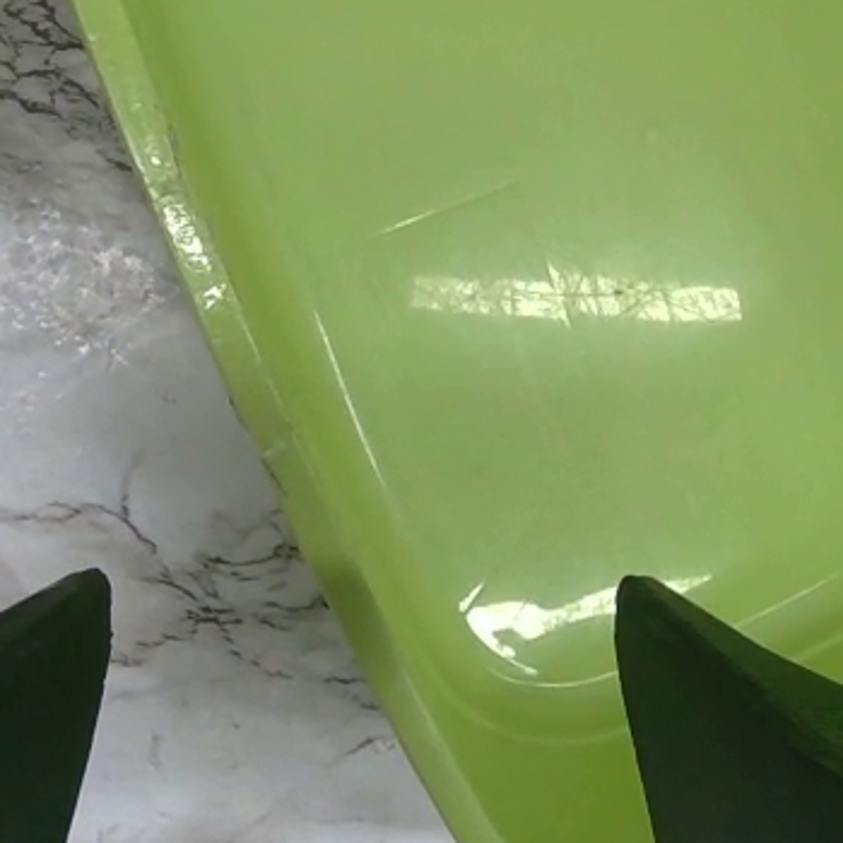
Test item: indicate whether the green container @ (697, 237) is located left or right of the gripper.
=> Right
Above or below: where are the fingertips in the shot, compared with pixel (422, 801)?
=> Above
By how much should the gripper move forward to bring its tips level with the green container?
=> 15.2 cm
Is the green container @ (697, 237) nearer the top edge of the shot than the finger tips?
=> Yes
